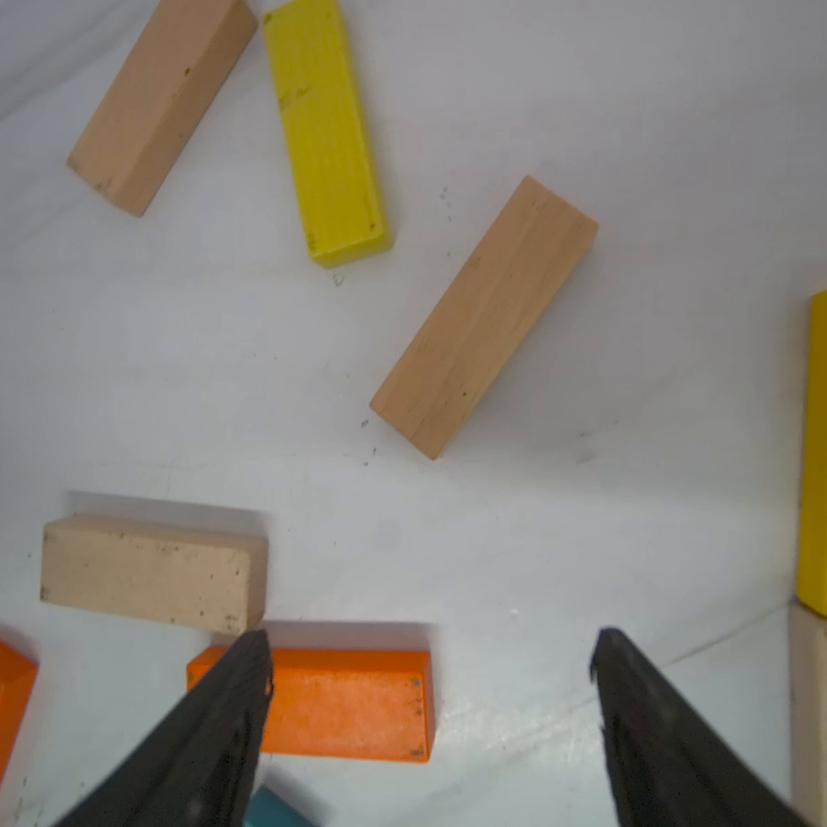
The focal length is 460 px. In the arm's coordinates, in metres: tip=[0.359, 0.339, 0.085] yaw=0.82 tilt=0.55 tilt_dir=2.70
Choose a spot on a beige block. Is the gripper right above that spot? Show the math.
Beige block: at (119, 566)
Where the gripper would land: (468, 563)
Gap right in the picture ≈ -0.127 m
Gap up in the picture ≈ -0.004 m
Picture right, in the arm's axes = (cos(yaw), sin(yaw)) = (cos(0.82), sin(0.82)) = (0.682, 0.731)
Picture up, in the arm's axes = (-sin(yaw), cos(yaw)) = (-0.731, 0.682)
Move = gap right × picture right + gap up × picture up = -0.127 × (0.682, 0.731) + (-0.004) × (-0.731, 0.682) = (-0.084, -0.096) m
Goal = tip + move = (0.359, 0.339) + (-0.084, -0.096) = (0.275, 0.243) m
Length of the move = √((-0.084)² + (-0.096)²) = 0.128 m
Lined up (within 0.02 m)? 0.128 ≥ 0.02, so no
